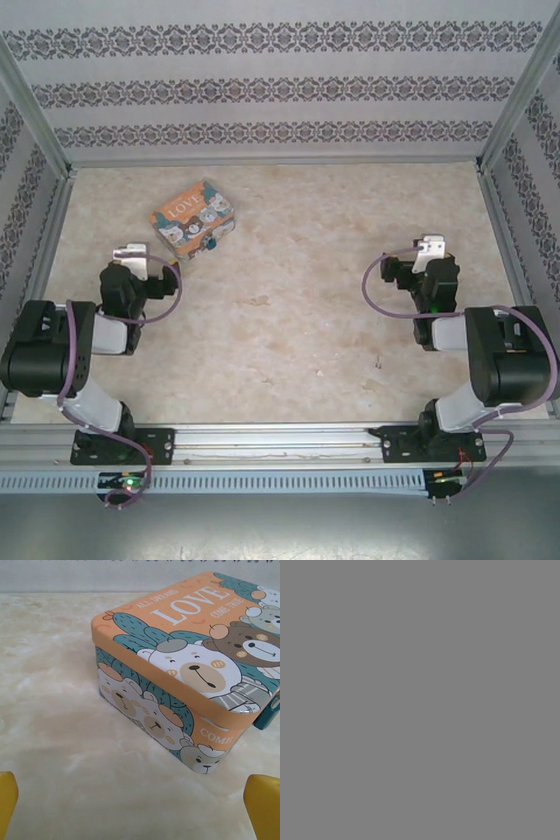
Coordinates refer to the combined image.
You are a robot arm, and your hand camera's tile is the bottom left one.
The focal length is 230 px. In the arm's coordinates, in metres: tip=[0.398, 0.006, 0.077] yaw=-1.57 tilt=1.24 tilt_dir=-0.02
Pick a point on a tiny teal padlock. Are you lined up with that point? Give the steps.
Tiny teal padlock: pixel (269, 713)
Where the gripper would land, going straight down: (124, 832)
Error right in the image: about 0.113 m
Error up in the image: about 0.080 m
Image right, in the arm's axes = (cos(yaw), sin(yaw)) = (cos(-1.57), sin(-1.57)) = (0.001, -1.000)
Image up, in the arm's axes = (-sin(yaw), cos(yaw)) = (1.000, 0.001)
Move = error right * image right + error up * image up = 0.113 * (0.001, -1.000) + 0.080 * (1.000, 0.001) = (0.080, -0.113) m
New position = tip + move = (0.398, 0.006) + (0.080, -0.113) = (0.478, -0.107) m
Length of the move = sqrt(0.080^2 + (-0.113)^2) = 0.138 m
Lined up (within 0.02 m)? 0.138 >= 0.02, so no
